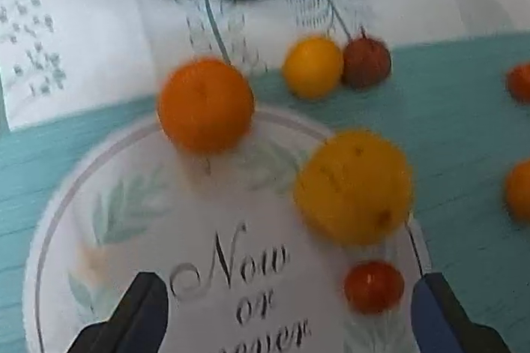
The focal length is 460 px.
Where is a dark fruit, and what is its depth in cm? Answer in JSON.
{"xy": [367, 58], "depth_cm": 24.5}
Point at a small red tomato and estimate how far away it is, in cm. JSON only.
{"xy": [371, 285], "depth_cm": 20.3}
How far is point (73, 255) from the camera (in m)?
0.195
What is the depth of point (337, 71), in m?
0.241
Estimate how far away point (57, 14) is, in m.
0.237
